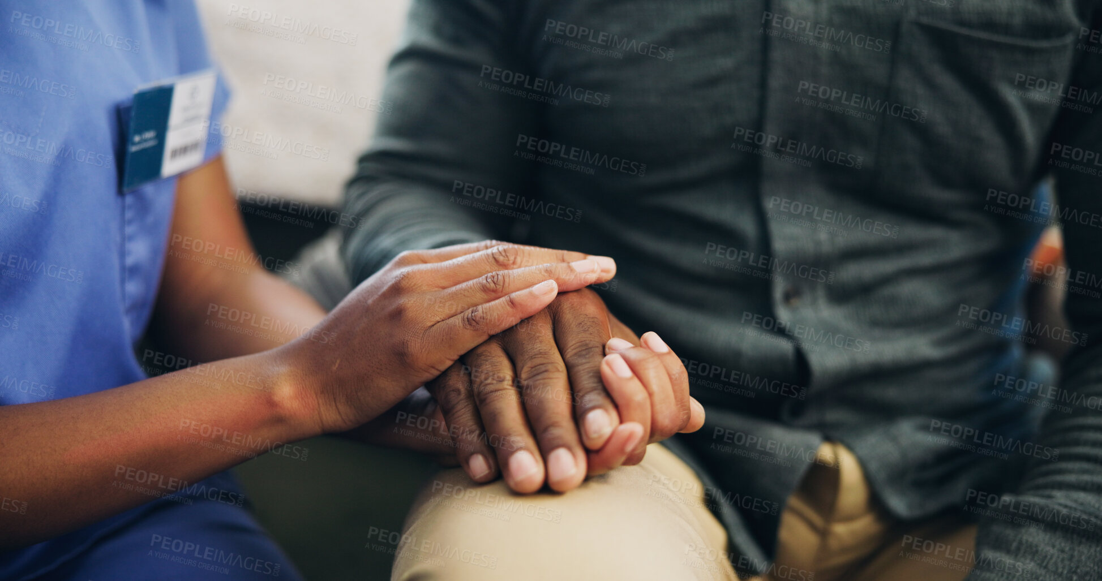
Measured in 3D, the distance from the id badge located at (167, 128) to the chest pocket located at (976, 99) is 19 inches.
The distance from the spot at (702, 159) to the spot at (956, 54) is 6 inches.
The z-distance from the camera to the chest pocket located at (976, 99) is 19 inches.
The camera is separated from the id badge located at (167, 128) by 19 inches.
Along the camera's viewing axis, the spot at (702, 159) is 20 inches out.
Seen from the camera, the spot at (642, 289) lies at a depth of 22 inches.
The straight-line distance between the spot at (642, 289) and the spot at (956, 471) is 9 inches.
